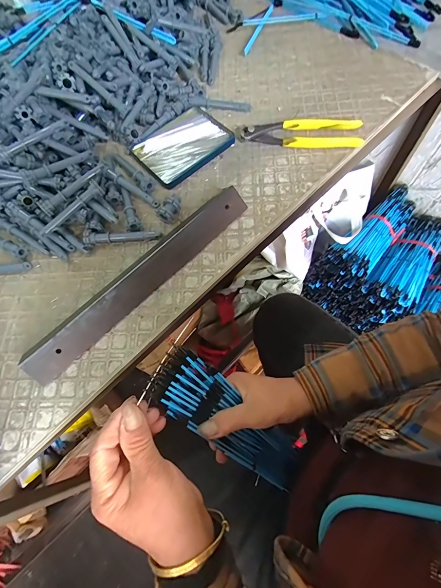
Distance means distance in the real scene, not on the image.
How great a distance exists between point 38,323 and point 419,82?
62.8cm

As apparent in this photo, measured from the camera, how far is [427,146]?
0.721 meters

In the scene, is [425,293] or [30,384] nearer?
[30,384]

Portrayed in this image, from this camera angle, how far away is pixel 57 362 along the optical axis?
330mm

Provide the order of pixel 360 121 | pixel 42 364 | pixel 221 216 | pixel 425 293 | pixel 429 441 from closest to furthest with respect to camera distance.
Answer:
pixel 429 441 → pixel 42 364 → pixel 221 216 → pixel 360 121 → pixel 425 293

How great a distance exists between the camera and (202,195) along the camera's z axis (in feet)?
1.353

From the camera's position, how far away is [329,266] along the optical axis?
0.807m

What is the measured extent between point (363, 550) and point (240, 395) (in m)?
0.151

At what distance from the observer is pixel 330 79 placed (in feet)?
1.562

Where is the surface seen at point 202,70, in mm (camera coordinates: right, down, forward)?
(-29, -367, 498)

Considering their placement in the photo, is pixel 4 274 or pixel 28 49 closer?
pixel 4 274

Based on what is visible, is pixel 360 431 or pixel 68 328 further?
pixel 68 328

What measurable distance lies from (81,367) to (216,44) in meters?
0.554

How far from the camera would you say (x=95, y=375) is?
33.0 centimetres

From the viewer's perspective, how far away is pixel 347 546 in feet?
0.694

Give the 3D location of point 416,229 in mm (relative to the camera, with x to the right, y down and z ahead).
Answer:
(525, -173, 811)

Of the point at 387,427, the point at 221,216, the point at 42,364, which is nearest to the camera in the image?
the point at 387,427

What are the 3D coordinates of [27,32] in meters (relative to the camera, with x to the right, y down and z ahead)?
(-0.310, -0.419, 0.486)

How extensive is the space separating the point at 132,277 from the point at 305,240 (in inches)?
23.93

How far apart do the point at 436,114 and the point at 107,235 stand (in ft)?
2.368

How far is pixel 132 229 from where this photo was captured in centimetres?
39.1

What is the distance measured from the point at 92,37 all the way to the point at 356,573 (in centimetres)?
69.2

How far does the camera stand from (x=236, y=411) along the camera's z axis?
302 mm
